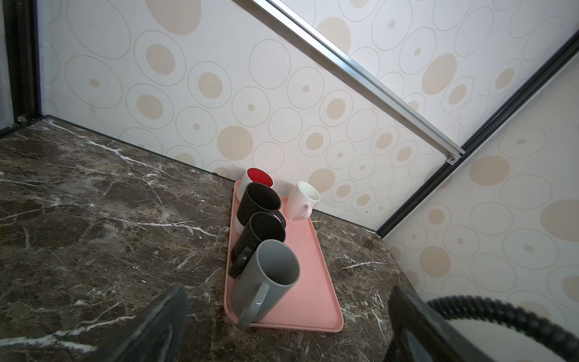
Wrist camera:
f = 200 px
> Which edge of the black mug located at x=264, y=228, right or left as the camera sees it, should a person grab to hold it at the end farthest from the gripper?
[A] left [B] right
A
> Would a small leftward step of the gripper, as seen by the wrist camera, shrink its side-to-side gap to the black mug located at x=264, y=228?
[A] yes [B] no
A
